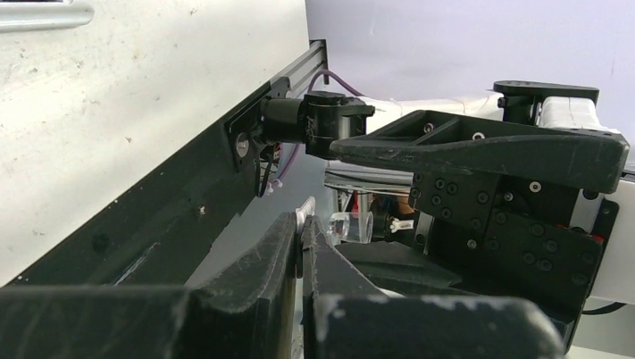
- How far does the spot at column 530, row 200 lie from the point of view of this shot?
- 19.4 centimetres
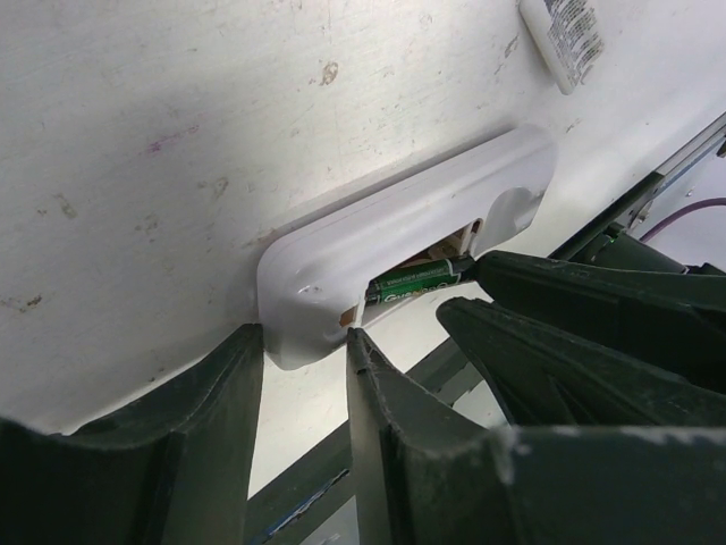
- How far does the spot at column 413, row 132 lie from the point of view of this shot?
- 15.2 centimetres
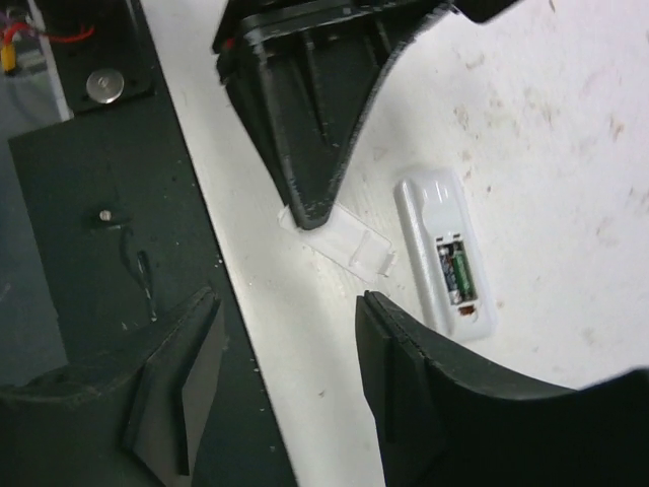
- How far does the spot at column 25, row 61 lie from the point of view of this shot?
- 34.5 centimetres
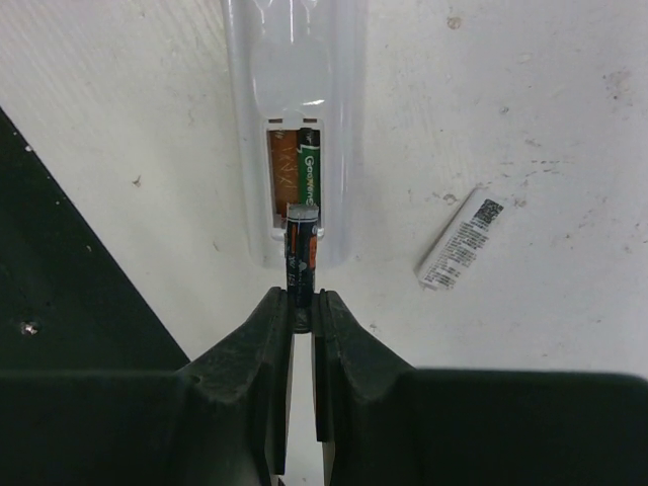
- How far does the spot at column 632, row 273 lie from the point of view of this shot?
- 23.8 centimetres
